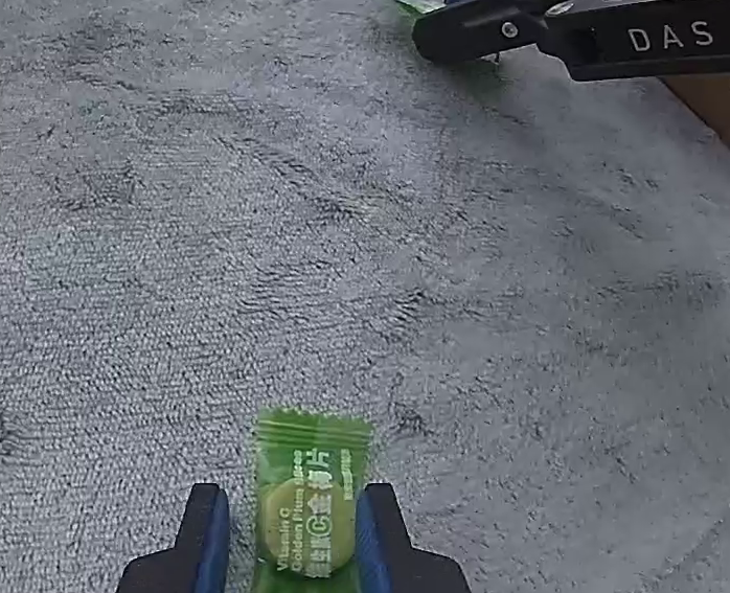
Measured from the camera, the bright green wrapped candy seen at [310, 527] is 0.119 meters away.
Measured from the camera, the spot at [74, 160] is 0.145 meters away.
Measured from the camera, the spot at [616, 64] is 0.124 meters away.
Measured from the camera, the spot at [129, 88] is 0.160 meters away.
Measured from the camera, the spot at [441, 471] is 0.141 meters away.
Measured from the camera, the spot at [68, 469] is 0.114 meters away.
